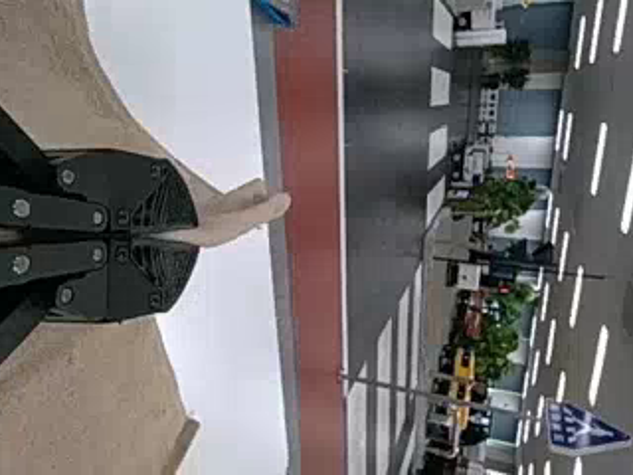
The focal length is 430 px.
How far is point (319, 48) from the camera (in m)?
2.672
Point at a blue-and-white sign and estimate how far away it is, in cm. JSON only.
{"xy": [582, 436], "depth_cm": 272.7}
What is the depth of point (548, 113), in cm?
1261.0
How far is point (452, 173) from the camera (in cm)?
903.0
